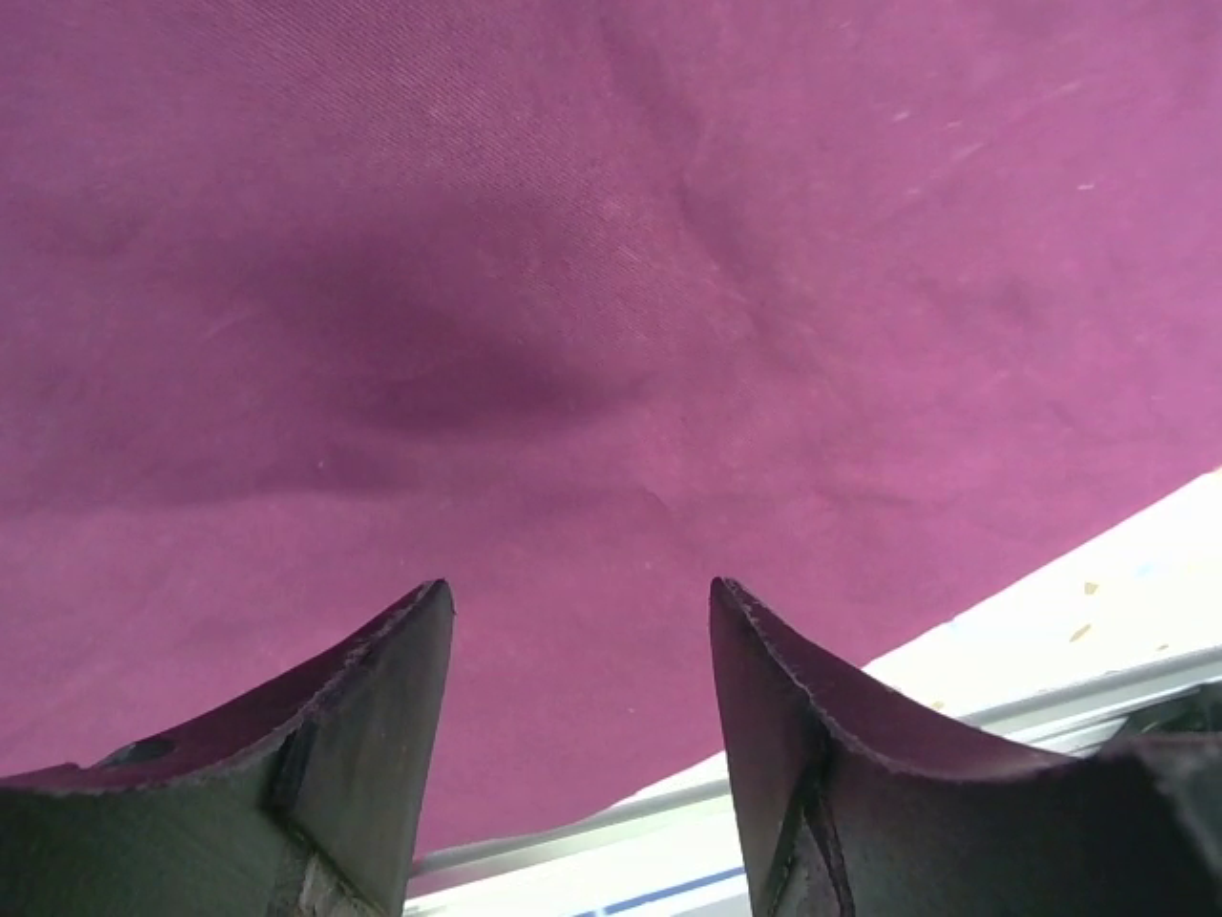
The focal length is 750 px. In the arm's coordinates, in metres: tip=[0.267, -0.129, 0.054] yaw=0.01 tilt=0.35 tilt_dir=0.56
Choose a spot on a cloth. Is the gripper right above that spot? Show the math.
Cloth: pixel (575, 310)
Going straight down, the gripper lands at: (538, 469)
Error right in the image: about 0.010 m
Error up in the image: about 0.040 m
Image right, in the arm's axes = (cos(yaw), sin(yaw)) = (cos(0.01), sin(0.01)) = (1.000, 0.010)
Image up, in the arm's axes = (-sin(yaw), cos(yaw)) = (-0.010, 1.000)
Move = error right * image right + error up * image up = 0.010 * (1.000, 0.010) + 0.040 * (-0.010, 1.000) = (0.010, 0.040) m
Target = tip + move = (0.267, -0.129) + (0.010, 0.040) = (0.277, -0.089) m
Distance to move = sqrt(0.010^2 + 0.040^2) = 0.041 m
Lined up (within 0.02 m)? 0.041 >= 0.02, so no
